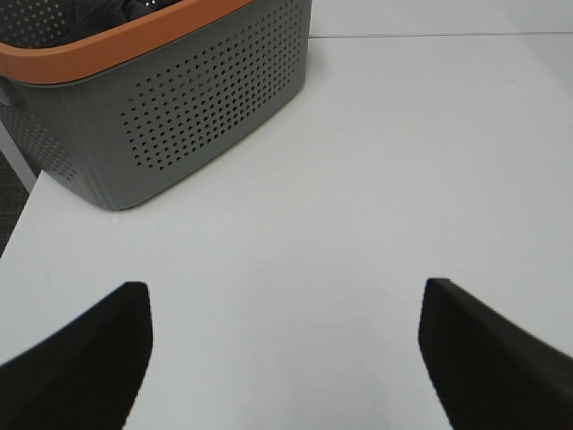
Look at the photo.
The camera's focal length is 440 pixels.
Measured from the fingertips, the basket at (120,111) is 31.2 cm away.
